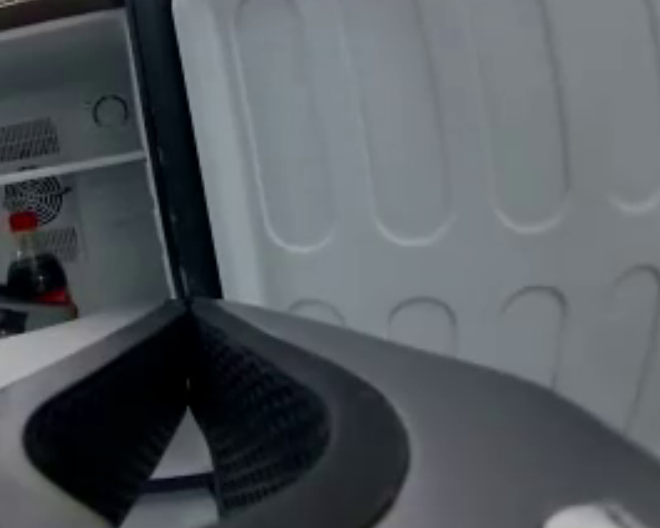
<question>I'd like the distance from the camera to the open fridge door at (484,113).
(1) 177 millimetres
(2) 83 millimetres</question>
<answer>(1) 177 millimetres</answer>
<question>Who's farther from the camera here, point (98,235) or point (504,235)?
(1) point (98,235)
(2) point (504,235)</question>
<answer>(1) point (98,235)</answer>
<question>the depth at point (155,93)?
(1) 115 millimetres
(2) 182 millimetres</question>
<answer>(2) 182 millimetres</answer>
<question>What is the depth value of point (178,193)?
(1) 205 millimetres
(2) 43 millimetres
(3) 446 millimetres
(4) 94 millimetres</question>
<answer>(1) 205 millimetres</answer>
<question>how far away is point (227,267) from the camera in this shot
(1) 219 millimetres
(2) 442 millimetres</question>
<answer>(1) 219 millimetres</answer>
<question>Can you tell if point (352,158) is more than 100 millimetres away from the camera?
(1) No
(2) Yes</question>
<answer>(2) Yes</answer>
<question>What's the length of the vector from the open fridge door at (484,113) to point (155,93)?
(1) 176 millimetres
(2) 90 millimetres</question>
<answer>(1) 176 millimetres</answer>
